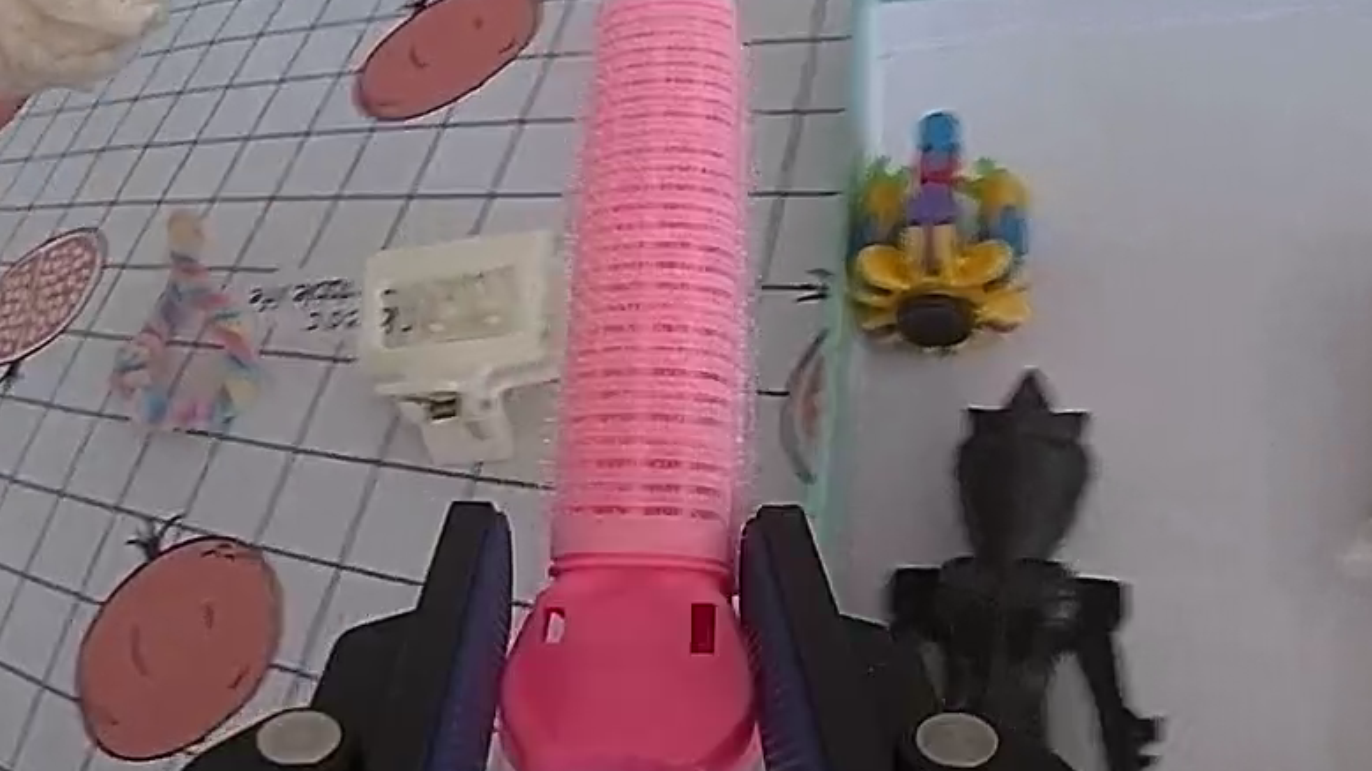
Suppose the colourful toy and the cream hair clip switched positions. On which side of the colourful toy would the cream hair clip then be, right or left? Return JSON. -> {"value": "right"}
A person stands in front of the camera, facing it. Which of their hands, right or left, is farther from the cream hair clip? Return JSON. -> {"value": "left"}
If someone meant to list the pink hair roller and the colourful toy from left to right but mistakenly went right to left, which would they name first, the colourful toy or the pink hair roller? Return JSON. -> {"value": "the colourful toy"}
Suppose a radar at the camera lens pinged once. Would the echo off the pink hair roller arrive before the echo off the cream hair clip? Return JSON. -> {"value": "yes"}
